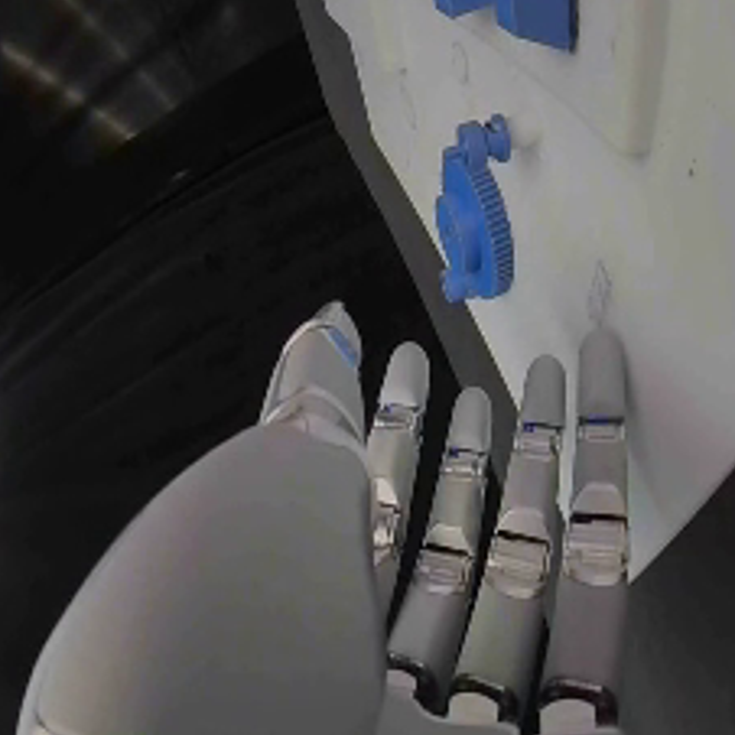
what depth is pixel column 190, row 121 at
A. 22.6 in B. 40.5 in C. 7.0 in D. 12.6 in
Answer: B.
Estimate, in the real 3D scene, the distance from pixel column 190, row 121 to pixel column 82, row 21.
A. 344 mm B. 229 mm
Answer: A.
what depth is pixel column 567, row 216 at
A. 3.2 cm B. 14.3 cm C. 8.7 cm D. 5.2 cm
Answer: B.
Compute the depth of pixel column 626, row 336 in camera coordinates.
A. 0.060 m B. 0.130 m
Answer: B.
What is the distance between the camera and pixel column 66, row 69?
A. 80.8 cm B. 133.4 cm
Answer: A.
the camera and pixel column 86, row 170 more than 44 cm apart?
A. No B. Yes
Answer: B.
